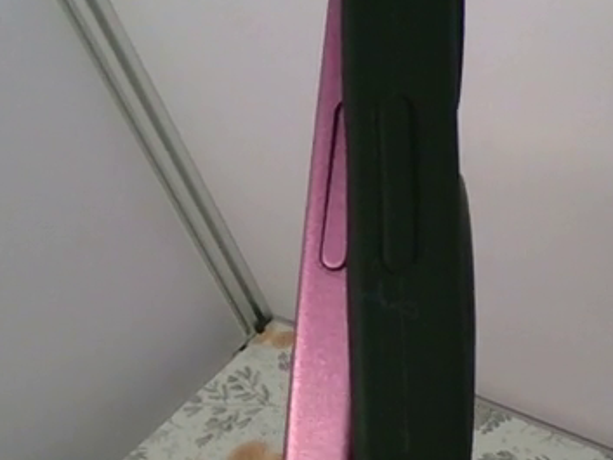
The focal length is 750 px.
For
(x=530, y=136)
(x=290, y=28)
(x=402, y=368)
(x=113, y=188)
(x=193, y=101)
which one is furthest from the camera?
(x=113, y=188)

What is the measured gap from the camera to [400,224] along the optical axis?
73mm

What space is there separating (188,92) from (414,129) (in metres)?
0.670

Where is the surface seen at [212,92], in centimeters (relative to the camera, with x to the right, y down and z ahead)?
(-7.8, -11.9, 69.4)

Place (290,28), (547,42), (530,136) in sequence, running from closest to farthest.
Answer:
(547,42)
(530,136)
(290,28)

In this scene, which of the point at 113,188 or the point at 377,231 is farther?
the point at 113,188

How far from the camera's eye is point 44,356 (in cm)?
76.0

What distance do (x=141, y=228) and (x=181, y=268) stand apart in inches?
2.58

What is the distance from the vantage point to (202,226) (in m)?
0.834

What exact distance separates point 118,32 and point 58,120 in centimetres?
9.7

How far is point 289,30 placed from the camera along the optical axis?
563 millimetres

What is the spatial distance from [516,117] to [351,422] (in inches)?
15.89

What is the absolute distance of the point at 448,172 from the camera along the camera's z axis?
7.3 centimetres

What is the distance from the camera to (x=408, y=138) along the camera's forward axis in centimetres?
7.4

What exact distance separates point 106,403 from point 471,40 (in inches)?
22.06

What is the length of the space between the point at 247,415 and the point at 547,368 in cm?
31.8

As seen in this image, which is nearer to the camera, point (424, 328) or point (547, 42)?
point (424, 328)

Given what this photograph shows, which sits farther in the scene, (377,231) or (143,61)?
(143,61)

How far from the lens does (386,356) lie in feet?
0.233

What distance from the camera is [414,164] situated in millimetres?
73

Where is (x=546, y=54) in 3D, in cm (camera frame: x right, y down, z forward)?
(13.3, -9.8, 40.6)

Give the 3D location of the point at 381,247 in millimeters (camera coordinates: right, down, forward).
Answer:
(7, 2, 73)

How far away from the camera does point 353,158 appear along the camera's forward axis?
0.245 ft
